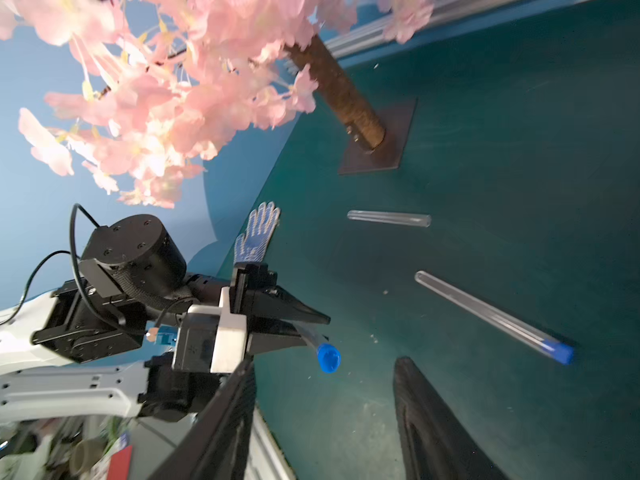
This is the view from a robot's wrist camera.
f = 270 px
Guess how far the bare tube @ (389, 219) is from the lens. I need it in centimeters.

43.0 cm

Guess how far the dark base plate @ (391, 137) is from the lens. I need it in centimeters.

49.2 cm

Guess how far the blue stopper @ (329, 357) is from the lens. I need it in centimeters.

20.6 cm

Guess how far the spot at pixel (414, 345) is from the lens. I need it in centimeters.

33.7 cm

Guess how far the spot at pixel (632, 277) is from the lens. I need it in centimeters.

23.8 cm

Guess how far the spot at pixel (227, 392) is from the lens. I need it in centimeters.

8.2 cm

